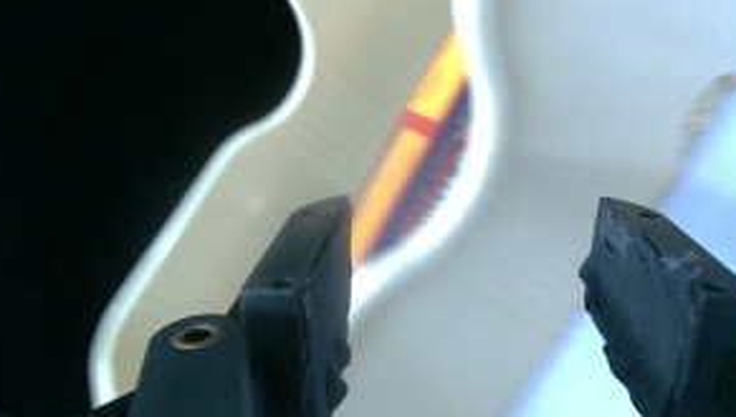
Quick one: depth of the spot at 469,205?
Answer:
roughly 19.1 centimeters
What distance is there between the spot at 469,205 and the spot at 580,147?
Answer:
roughly 7.0 centimeters
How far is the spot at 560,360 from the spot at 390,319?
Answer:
roughly 12.4 centimeters
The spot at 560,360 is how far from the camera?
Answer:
roughly 28.1 centimeters
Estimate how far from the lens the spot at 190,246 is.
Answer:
roughly 29.5 centimeters
